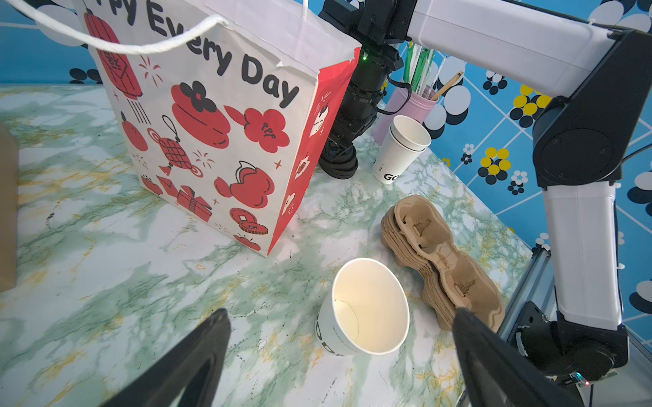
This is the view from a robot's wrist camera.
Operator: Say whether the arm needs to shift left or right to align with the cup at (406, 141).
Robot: Measured against the claw, the cup at (406, 141) lies right.
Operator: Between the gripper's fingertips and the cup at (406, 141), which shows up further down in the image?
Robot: In the image, the gripper's fingertips appear further down.
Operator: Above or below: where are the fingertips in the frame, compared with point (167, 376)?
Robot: The fingertips appear above point (167, 376) in the frame.
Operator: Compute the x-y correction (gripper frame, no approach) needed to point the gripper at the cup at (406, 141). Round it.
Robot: The in-plane displacement from the gripper axis to the cup at (406, 141) amounts to 13 cm right and 3 cm down.
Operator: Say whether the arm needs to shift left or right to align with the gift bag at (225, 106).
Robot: Measured against the claw, the gift bag at (225, 106) lies left.
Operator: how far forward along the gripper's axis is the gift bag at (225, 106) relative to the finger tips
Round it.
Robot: Projected onto the approach axis, the distance from the fingertips to the gift bag at (225, 106) comes to 13 cm.
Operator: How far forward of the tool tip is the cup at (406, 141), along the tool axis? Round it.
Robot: Projected onto the approach axis, the distance from the fingertips to the cup at (406, 141) comes to 37 cm.
